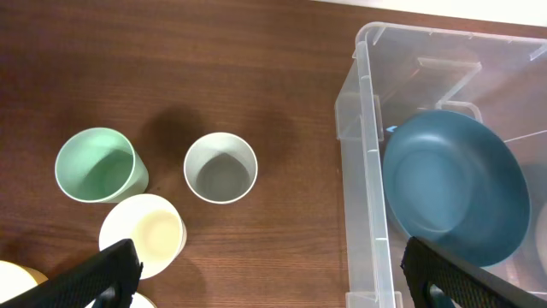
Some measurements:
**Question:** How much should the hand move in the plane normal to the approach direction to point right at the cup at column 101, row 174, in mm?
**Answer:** 216 millimeters left / 102 millimeters down.

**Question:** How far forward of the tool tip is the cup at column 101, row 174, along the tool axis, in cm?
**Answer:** 23 centimeters.

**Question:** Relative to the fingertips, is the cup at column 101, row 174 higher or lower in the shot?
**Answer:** Higher.

